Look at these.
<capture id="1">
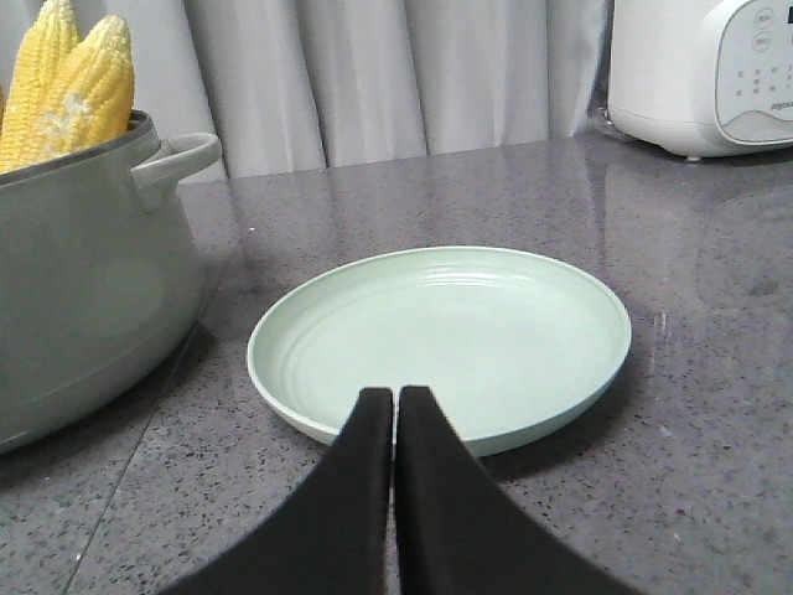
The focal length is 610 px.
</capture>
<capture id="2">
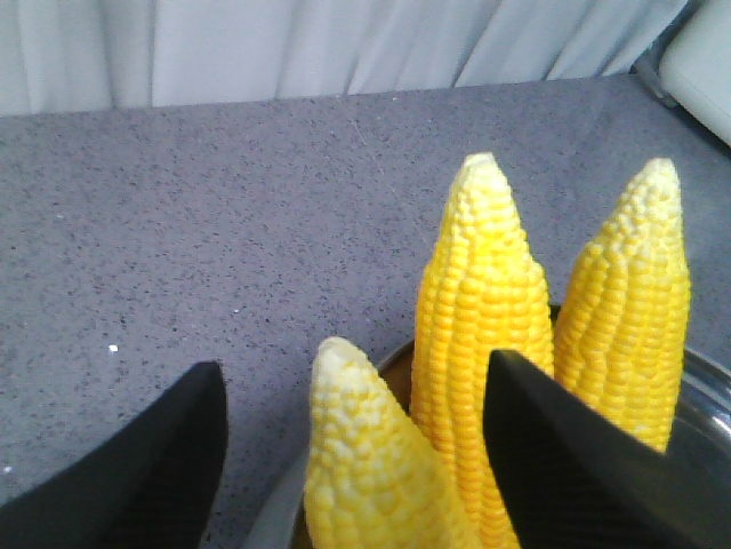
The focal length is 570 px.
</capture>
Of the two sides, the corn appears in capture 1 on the left.
